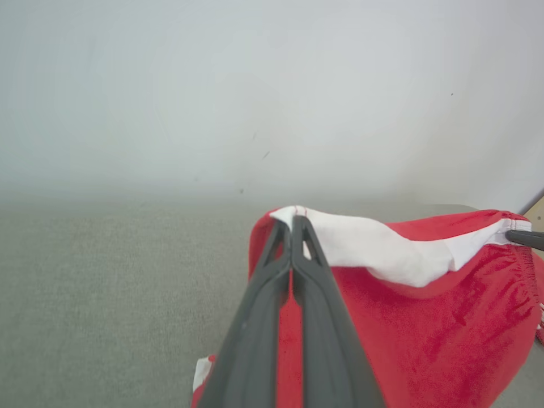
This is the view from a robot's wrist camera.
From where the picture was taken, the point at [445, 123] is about 58.6 cm away.
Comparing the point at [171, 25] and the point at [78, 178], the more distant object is the point at [78, 178].
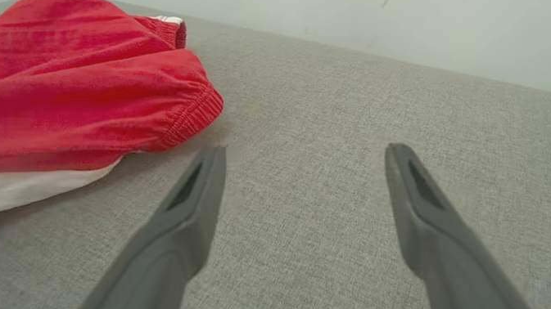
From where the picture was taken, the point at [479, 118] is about 27.1 cm away.
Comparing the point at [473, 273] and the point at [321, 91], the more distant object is the point at [321, 91].
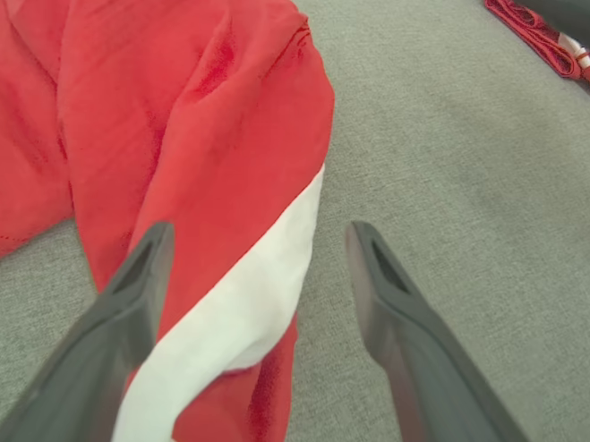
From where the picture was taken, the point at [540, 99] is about 33.6 cm away.
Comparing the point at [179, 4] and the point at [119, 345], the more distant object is the point at [179, 4].
